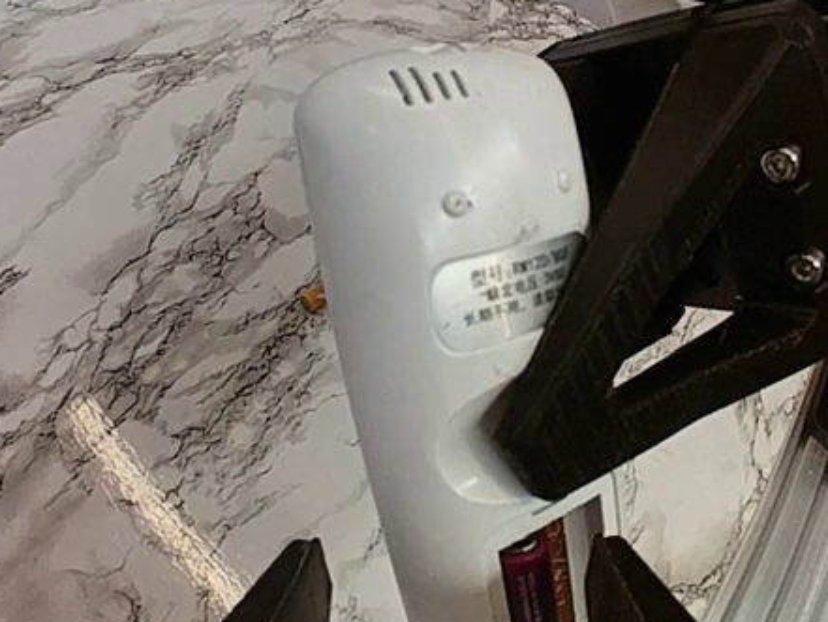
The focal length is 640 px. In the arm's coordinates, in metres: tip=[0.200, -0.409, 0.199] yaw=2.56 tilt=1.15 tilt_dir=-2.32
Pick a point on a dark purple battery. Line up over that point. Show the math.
Dark purple battery: at (528, 579)
Spot straight below the gripper: (457, 570)
Error right in the picture ~ 0.012 m
Error up in the picture ~ -0.002 m
Picture right, in the arm's axes = (cos(yaw), sin(yaw)) = (cos(2.56), sin(2.56)) = (-0.836, 0.549)
Picture up, in the arm's axes = (-sin(yaw), cos(yaw)) = (-0.549, -0.836)
Move = error right * picture right + error up * picture up = 0.012 * (-0.836, 0.549) + (-0.002) * (-0.549, -0.836) = (-0.009, 0.008) m
Goal = tip + move = (0.200, -0.409) + (-0.009, 0.008) = (0.191, -0.401) m
Distance to move = sqrt((-0.009)**2 + 0.008**2) = 0.012 m
Lined up before moving (within 0.02 m)? 0.012 < 0.02, so yes
